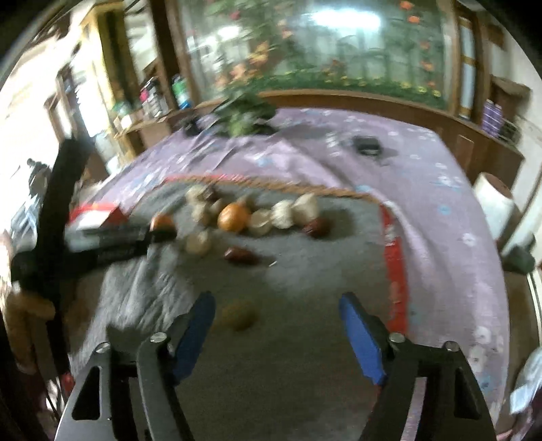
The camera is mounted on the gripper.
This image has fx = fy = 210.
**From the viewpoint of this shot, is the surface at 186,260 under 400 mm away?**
yep

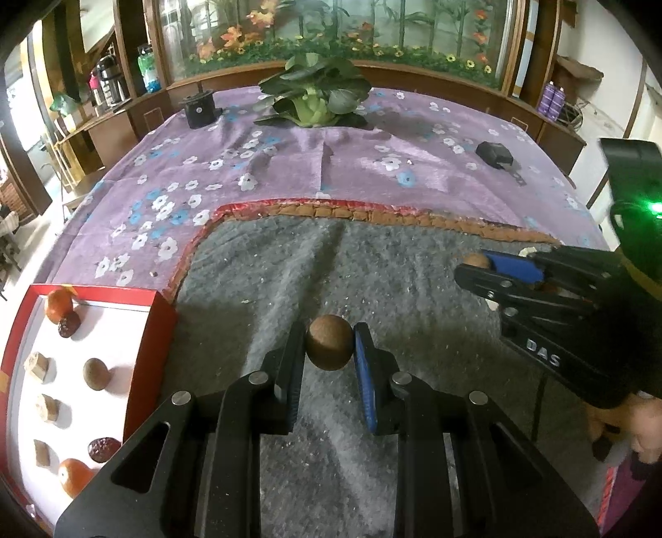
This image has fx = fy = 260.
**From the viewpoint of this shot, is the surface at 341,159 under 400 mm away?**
yep

